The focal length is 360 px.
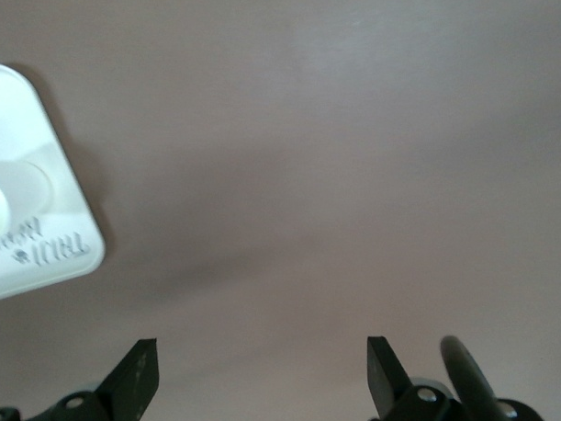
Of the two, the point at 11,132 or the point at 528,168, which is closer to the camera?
the point at 11,132

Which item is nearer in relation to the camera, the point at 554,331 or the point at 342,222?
the point at 342,222

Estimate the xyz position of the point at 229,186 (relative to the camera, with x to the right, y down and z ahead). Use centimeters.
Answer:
(-5.5, -2.6, 38.3)

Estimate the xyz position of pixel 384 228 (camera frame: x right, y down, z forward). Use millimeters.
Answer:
(118, 20, 402)

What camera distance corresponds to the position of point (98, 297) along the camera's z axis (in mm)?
413

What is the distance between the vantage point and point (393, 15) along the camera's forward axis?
0.343 meters

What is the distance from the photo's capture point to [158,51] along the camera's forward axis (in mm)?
344

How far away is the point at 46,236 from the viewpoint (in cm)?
38.8

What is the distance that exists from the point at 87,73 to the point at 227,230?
0.681 ft

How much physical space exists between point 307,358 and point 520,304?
275 mm

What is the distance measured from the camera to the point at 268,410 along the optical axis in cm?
46.6

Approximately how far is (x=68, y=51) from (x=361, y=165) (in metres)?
0.311

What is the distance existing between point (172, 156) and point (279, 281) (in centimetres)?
18.4

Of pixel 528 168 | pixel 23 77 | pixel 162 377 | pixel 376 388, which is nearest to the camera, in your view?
pixel 376 388

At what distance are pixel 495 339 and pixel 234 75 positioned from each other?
17.74 inches

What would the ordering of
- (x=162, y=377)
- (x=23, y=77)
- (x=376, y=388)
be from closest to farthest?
1. (x=376, y=388)
2. (x=23, y=77)
3. (x=162, y=377)

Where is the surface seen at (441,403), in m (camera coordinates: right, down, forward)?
(0.045, 0.055, 0.098)

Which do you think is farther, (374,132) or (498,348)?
(498,348)

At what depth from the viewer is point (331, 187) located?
0.387 m

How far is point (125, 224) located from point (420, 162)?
0.329m

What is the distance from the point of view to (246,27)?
341 mm

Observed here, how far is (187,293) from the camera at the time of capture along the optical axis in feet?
1.363

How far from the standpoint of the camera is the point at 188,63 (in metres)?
0.348
